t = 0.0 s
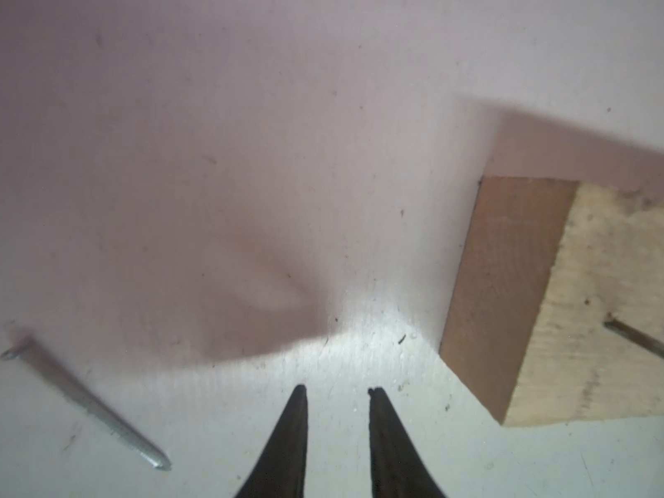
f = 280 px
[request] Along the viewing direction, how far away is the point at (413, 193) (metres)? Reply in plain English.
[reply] I'd estimate 0.110 m.
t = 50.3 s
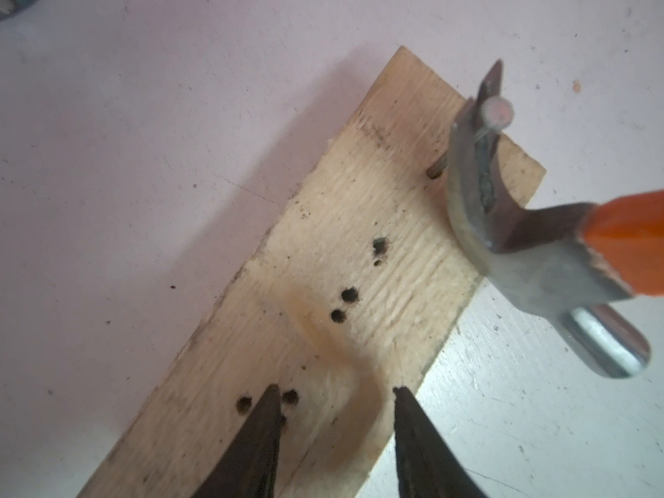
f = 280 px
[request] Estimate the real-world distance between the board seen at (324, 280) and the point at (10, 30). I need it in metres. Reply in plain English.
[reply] Best guess: 0.185 m.
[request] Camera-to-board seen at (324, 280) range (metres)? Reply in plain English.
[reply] The depth is 0.100 m.
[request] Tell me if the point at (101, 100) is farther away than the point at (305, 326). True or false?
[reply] True.
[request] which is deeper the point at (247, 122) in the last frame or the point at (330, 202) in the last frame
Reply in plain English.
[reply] The farther one is the point at (247, 122) in the last frame.
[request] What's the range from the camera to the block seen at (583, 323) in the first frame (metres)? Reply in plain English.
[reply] 0.093 m.
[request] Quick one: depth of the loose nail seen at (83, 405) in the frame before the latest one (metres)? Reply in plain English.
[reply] The camera is 0.101 m from the loose nail seen at (83, 405) in the frame before the latest one.
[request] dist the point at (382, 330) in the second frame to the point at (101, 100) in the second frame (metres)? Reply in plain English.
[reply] About 0.164 m apart.
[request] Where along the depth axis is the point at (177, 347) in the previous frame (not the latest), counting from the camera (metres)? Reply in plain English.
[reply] Around 0.103 m.
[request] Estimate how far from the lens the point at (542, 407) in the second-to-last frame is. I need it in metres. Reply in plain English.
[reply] It's about 0.098 m away.
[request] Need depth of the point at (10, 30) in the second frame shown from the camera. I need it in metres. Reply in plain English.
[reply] Around 0.131 m.
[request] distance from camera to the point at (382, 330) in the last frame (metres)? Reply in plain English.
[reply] Approximately 0.103 m.
